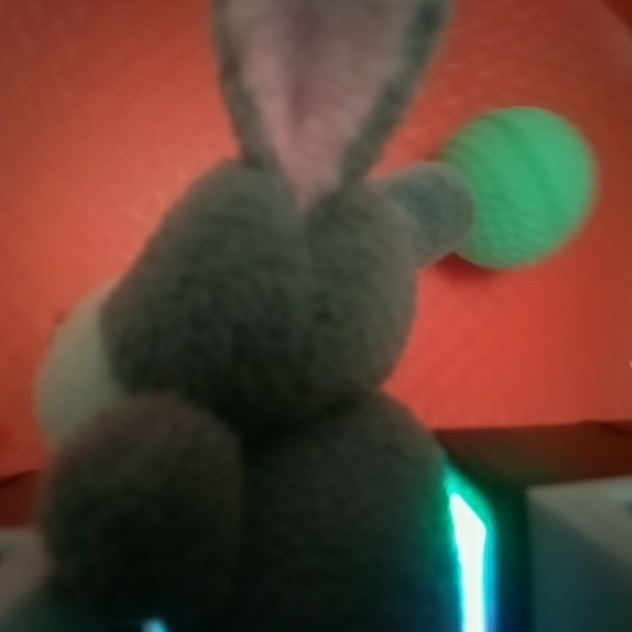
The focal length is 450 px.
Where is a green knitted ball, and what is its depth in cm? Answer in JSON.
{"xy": [524, 161], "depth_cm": 9.9}
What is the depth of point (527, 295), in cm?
14.4
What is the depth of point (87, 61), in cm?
11.7
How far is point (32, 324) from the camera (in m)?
0.118
